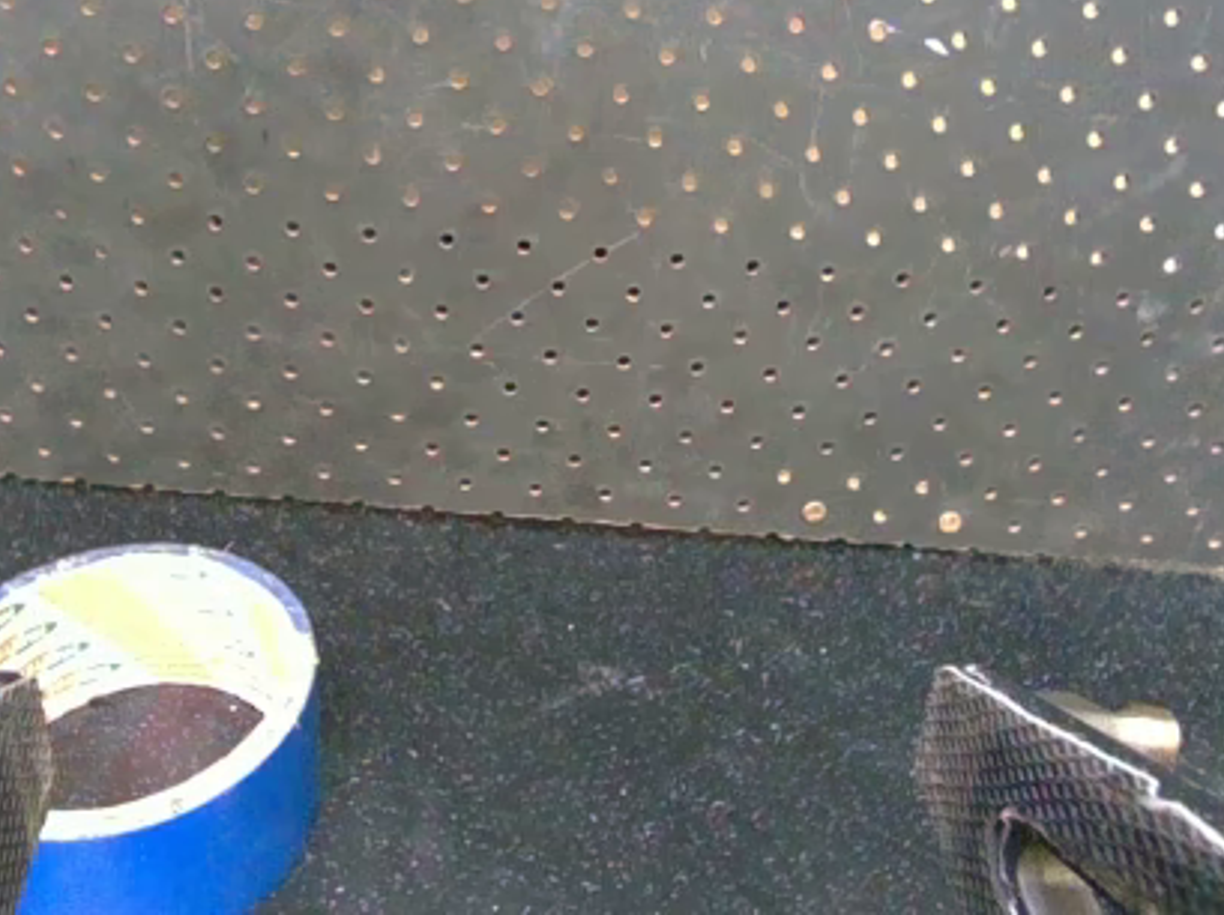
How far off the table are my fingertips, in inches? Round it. 6 inches.
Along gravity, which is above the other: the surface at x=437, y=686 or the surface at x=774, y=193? The surface at x=774, y=193.
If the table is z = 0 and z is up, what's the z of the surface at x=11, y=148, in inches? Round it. 5 inches.
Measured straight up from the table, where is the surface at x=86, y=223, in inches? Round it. 4 inches.
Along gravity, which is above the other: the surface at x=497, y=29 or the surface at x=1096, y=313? The surface at x=497, y=29.
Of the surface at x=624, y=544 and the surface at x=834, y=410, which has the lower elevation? The surface at x=624, y=544.
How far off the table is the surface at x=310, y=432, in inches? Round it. 1 inch.
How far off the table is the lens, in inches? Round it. 9 inches.
